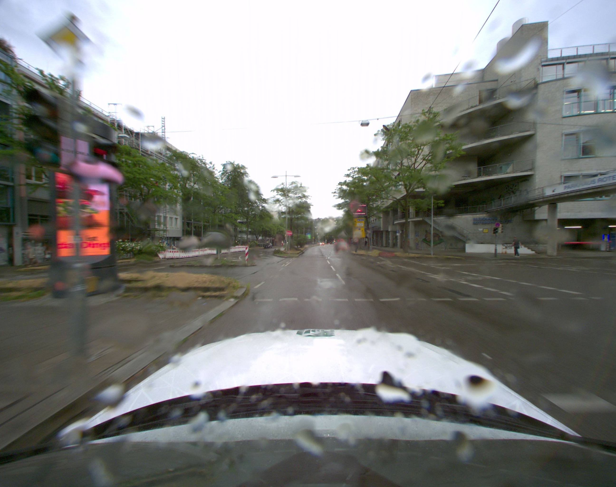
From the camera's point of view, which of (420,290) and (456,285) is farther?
(456,285)

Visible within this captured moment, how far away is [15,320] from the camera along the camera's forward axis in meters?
4.63

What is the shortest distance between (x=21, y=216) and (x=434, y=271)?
3113cm

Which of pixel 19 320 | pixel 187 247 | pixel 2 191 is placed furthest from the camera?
pixel 187 247

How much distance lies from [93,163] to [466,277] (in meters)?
11.9

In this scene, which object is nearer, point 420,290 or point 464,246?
point 420,290

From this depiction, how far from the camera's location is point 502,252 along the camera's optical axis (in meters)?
24.9

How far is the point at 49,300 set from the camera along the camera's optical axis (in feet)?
20.4

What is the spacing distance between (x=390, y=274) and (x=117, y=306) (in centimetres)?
1018

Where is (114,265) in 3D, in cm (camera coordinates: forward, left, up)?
(721, 620, -74)

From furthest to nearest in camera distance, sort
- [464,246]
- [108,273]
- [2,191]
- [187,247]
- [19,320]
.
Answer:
[187,247] → [464,246] → [2,191] → [108,273] → [19,320]

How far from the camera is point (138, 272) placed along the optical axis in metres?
10.1

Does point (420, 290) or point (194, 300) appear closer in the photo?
point (194, 300)

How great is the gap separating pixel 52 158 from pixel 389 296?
697 cm

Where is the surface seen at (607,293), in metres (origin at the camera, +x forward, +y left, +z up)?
(6.44, -8.24, -1.42)

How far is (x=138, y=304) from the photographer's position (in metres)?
5.80

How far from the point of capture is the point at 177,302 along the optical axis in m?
6.10

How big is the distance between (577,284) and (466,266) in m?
6.50

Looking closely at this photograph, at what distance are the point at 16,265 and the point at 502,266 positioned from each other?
3531 centimetres

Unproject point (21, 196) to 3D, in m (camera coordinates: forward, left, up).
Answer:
(18.77, 23.71, 3.67)

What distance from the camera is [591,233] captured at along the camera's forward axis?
108 feet

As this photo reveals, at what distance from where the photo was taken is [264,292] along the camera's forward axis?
23.8ft

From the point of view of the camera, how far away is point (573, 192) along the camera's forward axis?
1776 cm
